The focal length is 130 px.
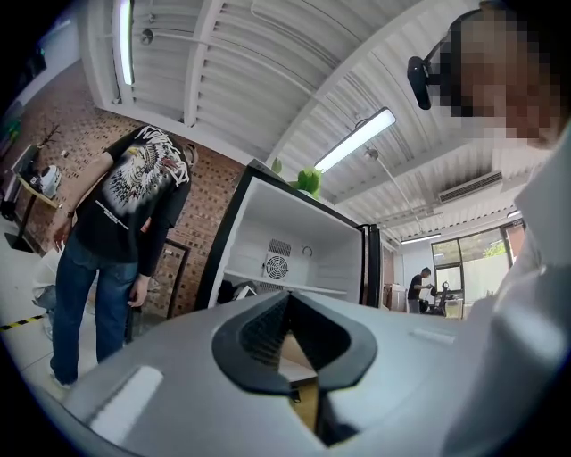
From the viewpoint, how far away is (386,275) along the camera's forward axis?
10.724 ft

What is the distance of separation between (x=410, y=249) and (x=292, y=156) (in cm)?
432.5

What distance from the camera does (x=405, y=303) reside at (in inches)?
58.42

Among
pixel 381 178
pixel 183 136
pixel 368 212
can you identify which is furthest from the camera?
pixel 368 212

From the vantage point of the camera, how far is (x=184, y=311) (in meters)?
1.089

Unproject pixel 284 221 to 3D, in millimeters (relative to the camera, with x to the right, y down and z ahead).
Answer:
(-14, -11, 425)

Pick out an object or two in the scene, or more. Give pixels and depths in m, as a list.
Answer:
- fridge [294, 240]: 0.524 m

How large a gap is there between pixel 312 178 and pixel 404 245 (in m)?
4.765

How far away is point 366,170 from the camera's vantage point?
2.079 metres

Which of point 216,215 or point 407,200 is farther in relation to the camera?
point 407,200

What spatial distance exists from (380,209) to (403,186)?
864 mm

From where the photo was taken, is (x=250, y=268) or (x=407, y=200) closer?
(x=250, y=268)

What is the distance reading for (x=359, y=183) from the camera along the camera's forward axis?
2382mm

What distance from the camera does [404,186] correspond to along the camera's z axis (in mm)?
2054

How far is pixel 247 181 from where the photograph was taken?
26.4 cm

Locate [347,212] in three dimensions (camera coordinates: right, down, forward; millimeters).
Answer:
(1466, -310, 3219)

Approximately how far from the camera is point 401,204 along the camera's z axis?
2.541 metres

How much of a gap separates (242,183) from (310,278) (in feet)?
1.413
